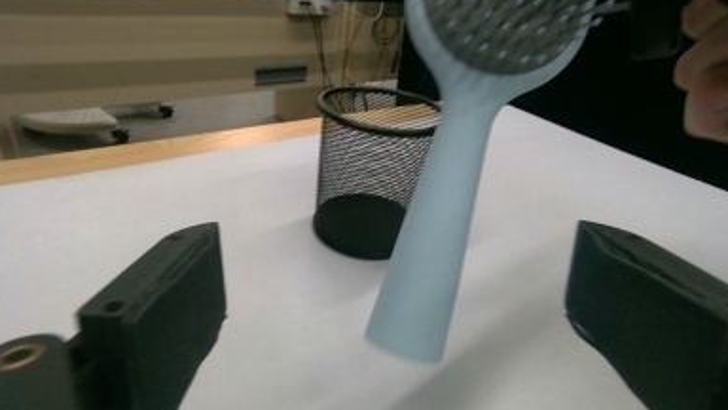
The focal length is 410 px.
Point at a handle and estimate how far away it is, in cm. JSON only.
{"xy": [410, 319], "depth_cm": 14.7}
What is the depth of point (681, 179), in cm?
47.4
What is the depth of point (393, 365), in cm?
21.8
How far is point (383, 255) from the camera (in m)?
0.291
